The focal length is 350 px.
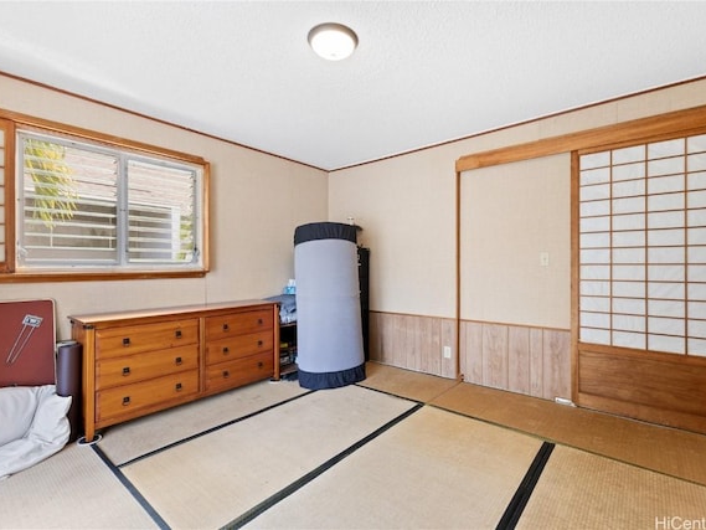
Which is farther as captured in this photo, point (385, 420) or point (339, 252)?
point (339, 252)

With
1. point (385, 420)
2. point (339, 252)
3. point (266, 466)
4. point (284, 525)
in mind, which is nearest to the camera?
point (284, 525)

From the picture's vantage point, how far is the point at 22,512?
1695mm

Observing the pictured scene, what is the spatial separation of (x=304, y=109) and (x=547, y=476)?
3051 mm

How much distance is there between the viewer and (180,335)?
2804 millimetres

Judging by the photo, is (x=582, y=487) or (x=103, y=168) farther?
(x=103, y=168)

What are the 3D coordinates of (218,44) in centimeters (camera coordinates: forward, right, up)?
(205, -79, 130)

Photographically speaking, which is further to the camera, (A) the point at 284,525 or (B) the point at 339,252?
(B) the point at 339,252

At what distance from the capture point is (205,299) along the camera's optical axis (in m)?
3.44

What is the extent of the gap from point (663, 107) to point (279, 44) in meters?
2.75

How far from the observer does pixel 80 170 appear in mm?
2712

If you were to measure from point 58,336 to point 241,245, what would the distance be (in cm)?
169

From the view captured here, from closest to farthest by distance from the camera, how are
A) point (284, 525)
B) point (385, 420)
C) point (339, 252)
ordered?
point (284, 525), point (385, 420), point (339, 252)

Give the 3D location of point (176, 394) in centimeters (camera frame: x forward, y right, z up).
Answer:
(277, -139, -102)

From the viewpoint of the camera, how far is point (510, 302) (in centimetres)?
322

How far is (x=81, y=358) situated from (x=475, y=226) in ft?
11.2

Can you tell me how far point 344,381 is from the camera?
11.1ft

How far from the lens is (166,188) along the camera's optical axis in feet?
10.6

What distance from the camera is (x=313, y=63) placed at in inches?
87.8

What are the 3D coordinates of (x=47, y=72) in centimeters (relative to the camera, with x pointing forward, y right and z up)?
(237, -205, 129)

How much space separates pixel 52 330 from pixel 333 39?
273 centimetres

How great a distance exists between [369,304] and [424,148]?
194cm

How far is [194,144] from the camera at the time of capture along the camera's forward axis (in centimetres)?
337
